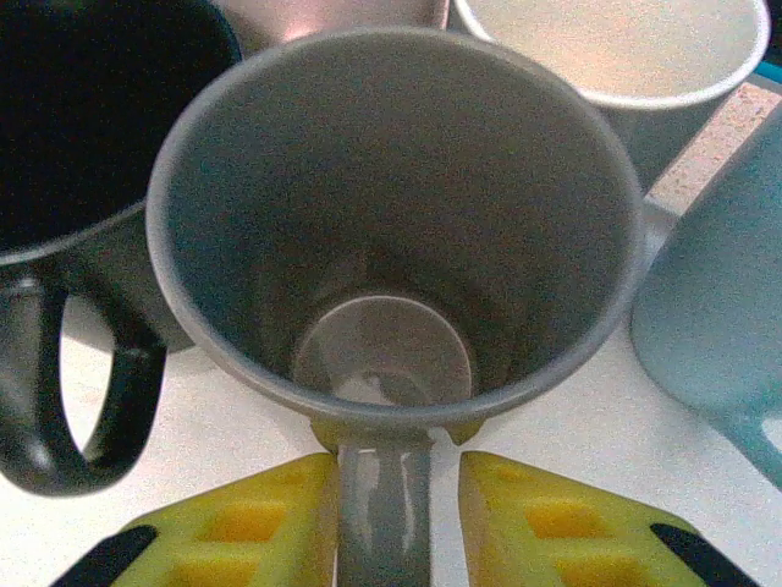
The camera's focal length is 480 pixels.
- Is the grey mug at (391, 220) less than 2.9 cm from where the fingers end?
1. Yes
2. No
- 2
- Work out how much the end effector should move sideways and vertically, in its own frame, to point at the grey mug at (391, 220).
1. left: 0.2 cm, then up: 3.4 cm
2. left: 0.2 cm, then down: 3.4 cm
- 1
